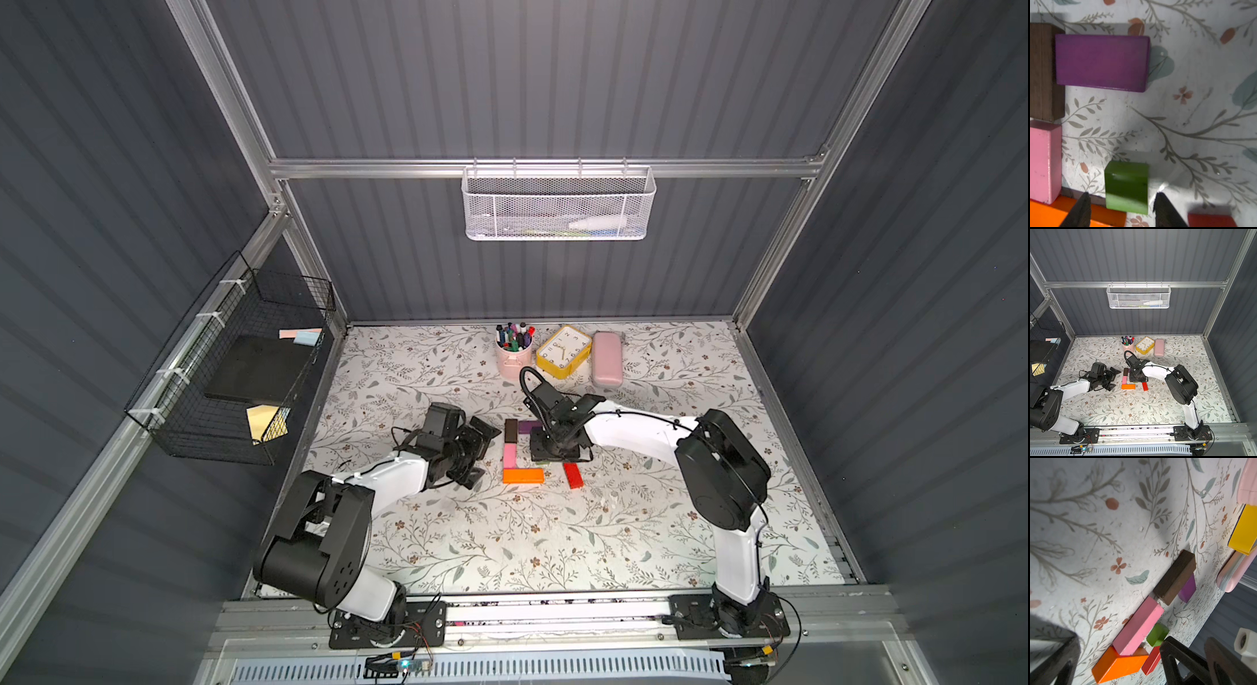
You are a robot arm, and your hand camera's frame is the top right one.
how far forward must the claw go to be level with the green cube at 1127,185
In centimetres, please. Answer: Approx. 0.7 cm.
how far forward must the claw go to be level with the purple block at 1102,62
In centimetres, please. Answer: Approx. 2.9 cm.
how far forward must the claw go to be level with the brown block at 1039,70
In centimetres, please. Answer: Approx. 3.8 cm.
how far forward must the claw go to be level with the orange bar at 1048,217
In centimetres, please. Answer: Approx. 1.3 cm.
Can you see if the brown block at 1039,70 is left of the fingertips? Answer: yes
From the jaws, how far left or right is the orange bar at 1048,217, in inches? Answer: Close to 2.6 in left.
